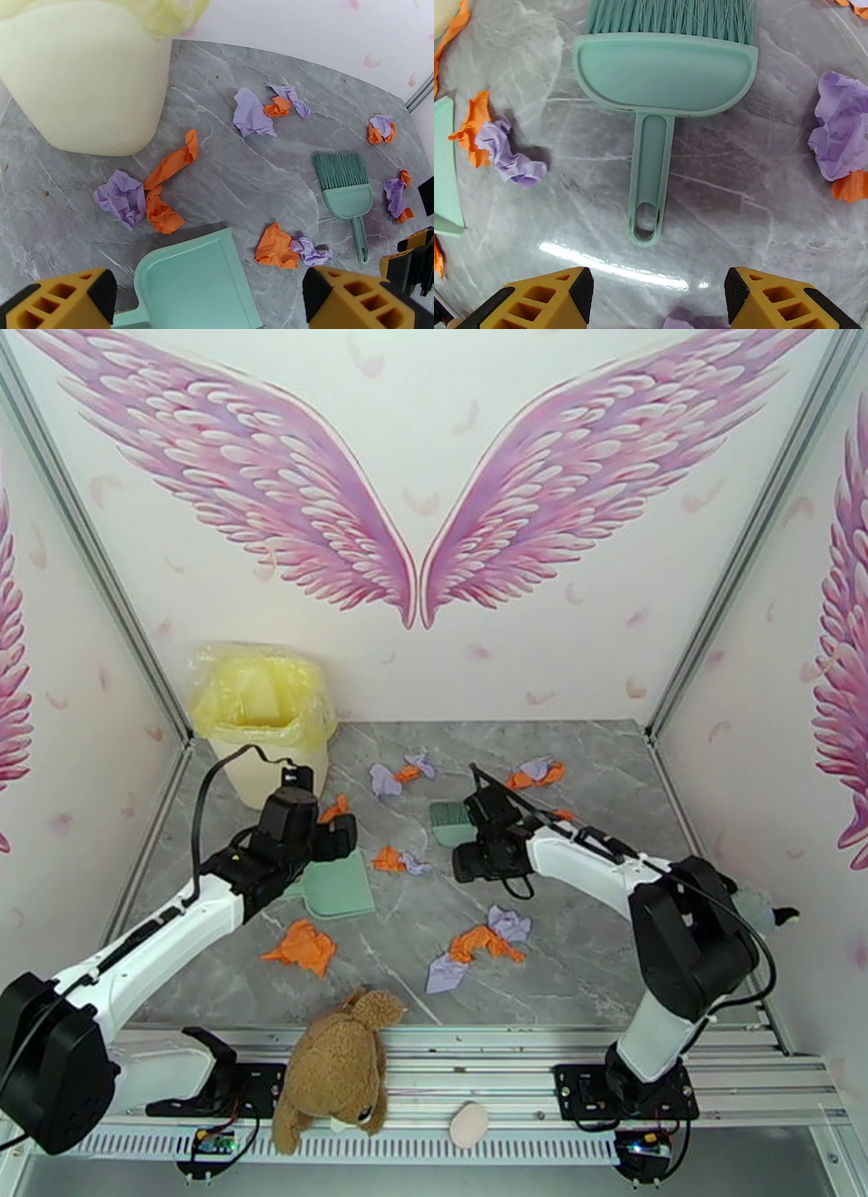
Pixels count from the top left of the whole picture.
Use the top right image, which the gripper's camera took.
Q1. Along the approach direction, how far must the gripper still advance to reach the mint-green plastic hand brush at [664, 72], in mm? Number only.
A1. 89

